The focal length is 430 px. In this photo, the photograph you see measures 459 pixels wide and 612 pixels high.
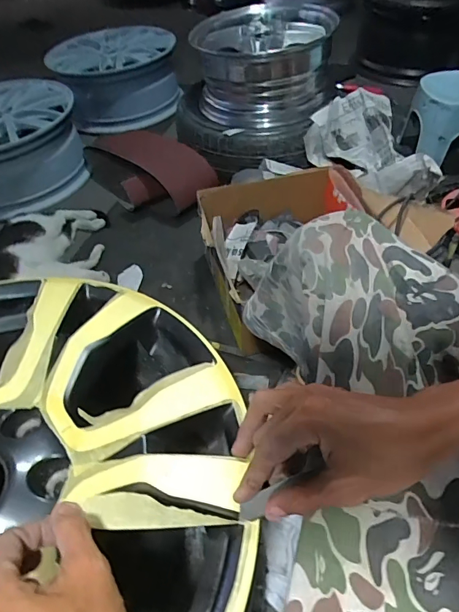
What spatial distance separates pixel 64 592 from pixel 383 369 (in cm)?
28.7

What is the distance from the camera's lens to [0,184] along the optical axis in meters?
1.288

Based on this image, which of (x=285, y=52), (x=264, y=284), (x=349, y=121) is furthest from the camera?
(x=349, y=121)

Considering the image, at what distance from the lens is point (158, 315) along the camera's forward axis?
1.615 feet

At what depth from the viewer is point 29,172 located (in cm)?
130.9

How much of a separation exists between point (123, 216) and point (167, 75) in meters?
0.668

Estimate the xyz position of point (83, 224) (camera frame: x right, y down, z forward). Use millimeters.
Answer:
(-407, -226, 1202)

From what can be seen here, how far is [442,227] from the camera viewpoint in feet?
2.567

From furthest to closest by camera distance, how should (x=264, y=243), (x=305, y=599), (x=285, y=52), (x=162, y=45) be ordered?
1. (x=162, y=45)
2. (x=285, y=52)
3. (x=264, y=243)
4. (x=305, y=599)

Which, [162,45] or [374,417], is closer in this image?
[374,417]

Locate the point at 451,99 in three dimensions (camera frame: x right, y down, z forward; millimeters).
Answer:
(597, -556, 1161)

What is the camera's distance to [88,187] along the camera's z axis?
53.04 inches

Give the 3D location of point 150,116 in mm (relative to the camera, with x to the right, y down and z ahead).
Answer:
(-300, -722, 1644)

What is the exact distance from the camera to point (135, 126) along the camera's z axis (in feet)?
5.443

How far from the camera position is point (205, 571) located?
35.4cm

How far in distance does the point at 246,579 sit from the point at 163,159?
108.9 centimetres

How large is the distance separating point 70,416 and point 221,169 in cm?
99.4

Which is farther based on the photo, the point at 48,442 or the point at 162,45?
the point at 162,45

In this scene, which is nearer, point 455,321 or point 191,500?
point 191,500

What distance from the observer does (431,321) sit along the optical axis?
0.392 m

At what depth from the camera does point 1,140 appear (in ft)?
3.968

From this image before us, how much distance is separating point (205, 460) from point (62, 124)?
121.0 centimetres

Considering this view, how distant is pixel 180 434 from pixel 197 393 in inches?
1.54
